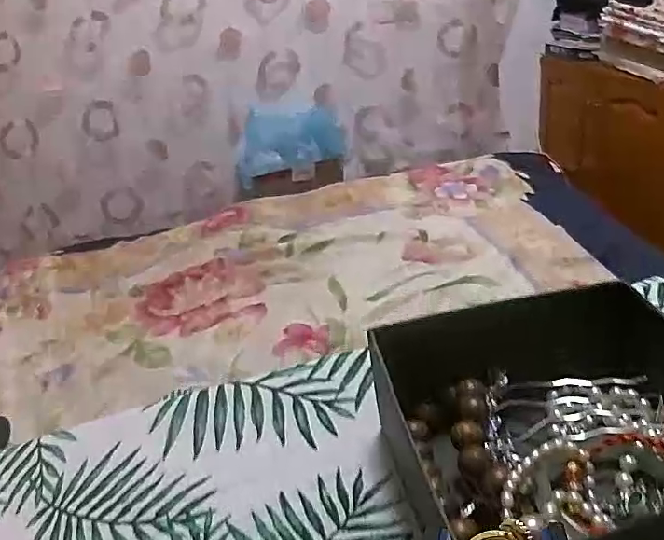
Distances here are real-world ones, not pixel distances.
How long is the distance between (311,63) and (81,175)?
889 mm

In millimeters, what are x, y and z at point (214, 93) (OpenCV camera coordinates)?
(-436, -624, 1943)

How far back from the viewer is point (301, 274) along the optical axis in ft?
3.537

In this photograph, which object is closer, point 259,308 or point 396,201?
point 259,308

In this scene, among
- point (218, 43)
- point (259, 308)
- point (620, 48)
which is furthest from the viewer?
point (218, 43)

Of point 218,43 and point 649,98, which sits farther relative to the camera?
point 218,43

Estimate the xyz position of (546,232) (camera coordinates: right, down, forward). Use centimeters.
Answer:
(42.6, -8.5, 110.9)

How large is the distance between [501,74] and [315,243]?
1.327 m

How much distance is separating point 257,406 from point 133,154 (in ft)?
6.071

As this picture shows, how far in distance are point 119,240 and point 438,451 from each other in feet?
4.261

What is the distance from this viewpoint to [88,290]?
47.00 inches

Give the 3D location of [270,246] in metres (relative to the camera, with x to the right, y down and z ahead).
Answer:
(-0.130, -0.051, 1.211)

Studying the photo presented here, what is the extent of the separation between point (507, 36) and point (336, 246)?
4.548 feet

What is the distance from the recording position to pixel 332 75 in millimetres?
2001

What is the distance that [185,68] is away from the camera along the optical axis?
1880mm

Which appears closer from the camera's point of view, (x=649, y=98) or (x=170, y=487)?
(x=170, y=487)

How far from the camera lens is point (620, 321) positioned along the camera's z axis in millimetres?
251

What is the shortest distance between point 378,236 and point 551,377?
0.926m

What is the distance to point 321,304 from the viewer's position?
0.972 meters

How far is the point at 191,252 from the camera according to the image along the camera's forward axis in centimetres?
125.9

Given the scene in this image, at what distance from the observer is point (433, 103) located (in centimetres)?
206.8

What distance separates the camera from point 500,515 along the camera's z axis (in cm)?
18.5

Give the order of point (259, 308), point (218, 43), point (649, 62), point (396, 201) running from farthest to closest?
point (218, 43), point (649, 62), point (396, 201), point (259, 308)
